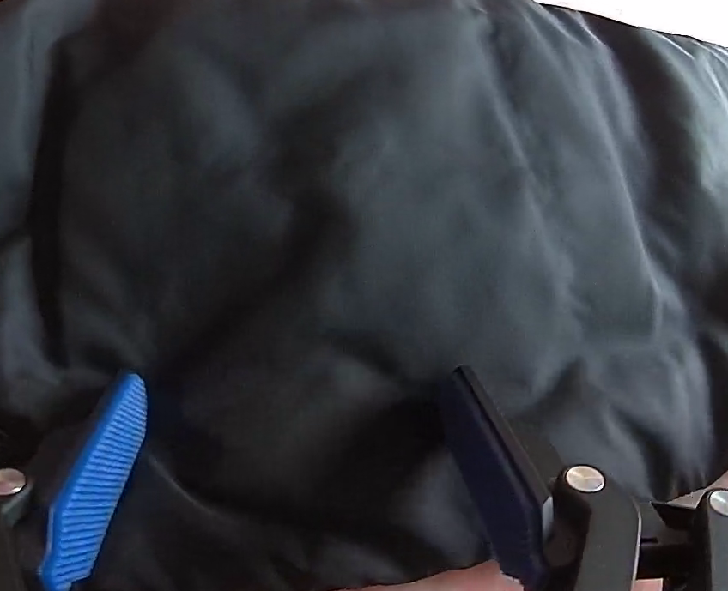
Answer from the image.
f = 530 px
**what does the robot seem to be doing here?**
handling a piece of dark fabric

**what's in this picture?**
a gripper with two open fingers is in front of a large piece of dark, shiny, wrinkled fabric.

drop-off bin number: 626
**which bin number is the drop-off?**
bin 626

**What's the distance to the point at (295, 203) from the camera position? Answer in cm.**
around 12.8cm

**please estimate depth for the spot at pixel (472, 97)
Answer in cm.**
around 15.1cm

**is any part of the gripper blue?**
yes, the ridged pad on the left finger is blue.

